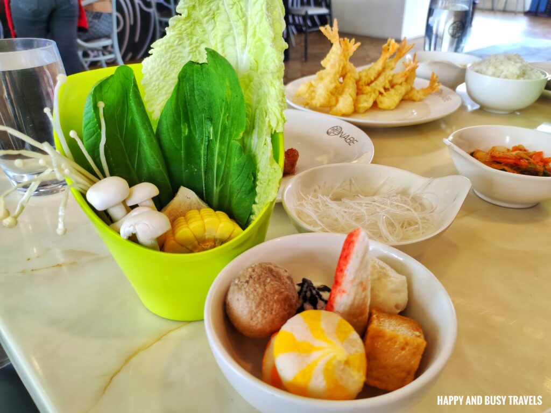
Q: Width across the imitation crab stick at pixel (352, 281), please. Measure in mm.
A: I'd put it at 22 millimetres.
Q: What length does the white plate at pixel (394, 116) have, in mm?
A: 231 millimetres end to end.
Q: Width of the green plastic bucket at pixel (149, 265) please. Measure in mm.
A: 186 millimetres, roughly.
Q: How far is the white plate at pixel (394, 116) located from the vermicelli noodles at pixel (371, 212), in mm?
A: About 308 millimetres apart.
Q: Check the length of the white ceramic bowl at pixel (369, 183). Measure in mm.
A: It's 162 millimetres long.
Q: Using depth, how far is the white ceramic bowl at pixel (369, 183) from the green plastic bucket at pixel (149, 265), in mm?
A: Roughly 258 millimetres in a straight line.
